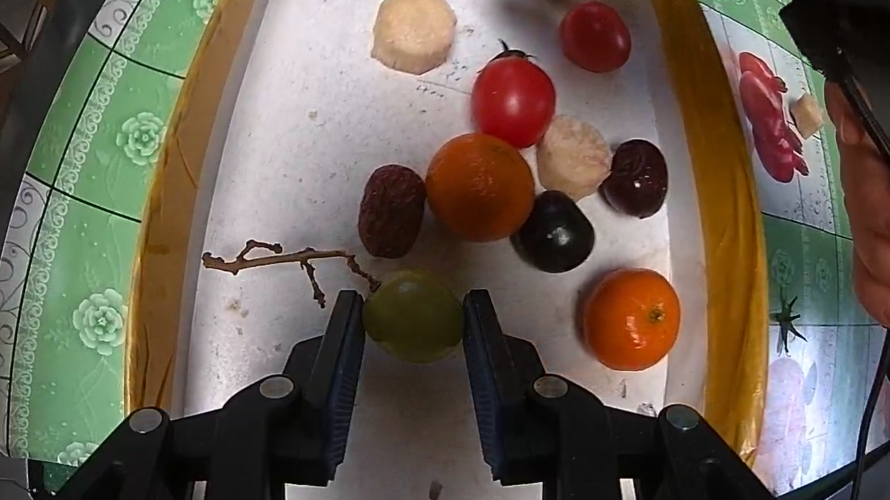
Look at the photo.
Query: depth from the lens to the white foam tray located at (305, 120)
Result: It's about 6.1in away.
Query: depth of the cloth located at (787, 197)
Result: It's about 7.2in away.
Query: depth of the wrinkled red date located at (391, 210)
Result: It's about 5.3in away.
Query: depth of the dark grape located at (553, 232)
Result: It's about 5.4in away.
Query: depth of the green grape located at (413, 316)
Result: It's about 4.3in away.
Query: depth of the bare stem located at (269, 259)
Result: It's about 5.5in away.
